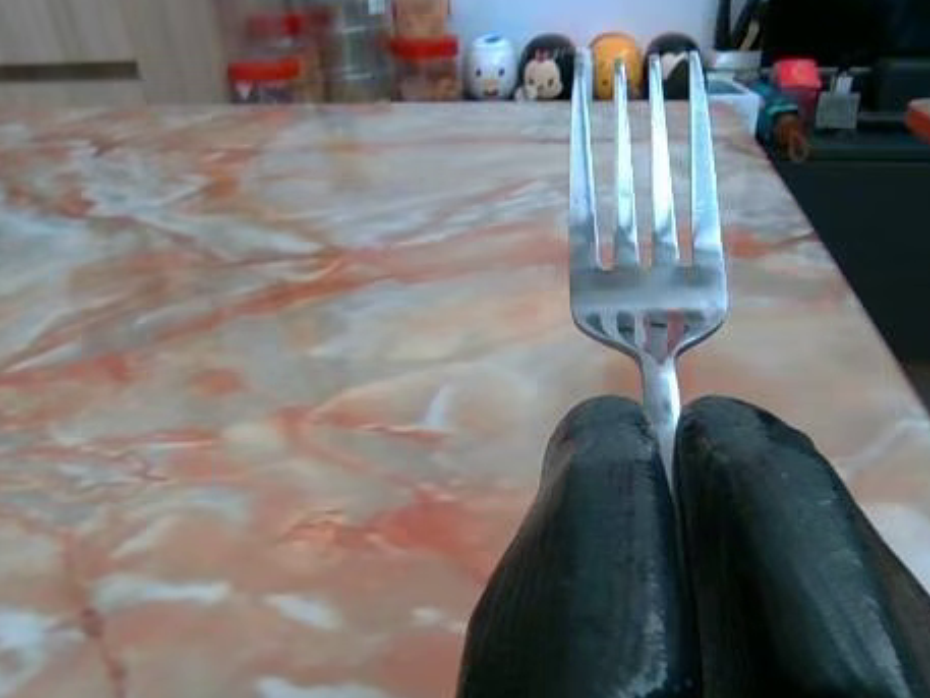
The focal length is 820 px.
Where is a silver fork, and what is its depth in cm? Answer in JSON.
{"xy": [652, 312], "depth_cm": 12.2}
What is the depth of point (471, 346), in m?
0.363
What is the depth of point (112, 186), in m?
0.601
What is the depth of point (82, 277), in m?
0.448
